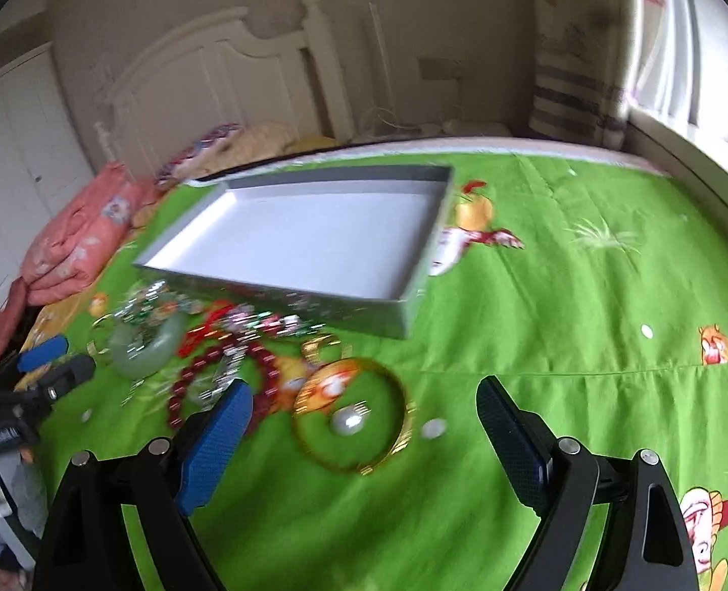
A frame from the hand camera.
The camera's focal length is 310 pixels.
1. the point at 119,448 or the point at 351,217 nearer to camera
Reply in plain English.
The point at 119,448, by the look of it.
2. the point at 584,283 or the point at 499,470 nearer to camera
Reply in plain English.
The point at 499,470, by the look of it.
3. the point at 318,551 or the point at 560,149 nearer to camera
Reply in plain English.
The point at 318,551, by the look of it.
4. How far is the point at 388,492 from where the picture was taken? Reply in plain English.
It's about 4.5 in away.
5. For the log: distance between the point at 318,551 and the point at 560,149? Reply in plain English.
I'd say 18.8 in.
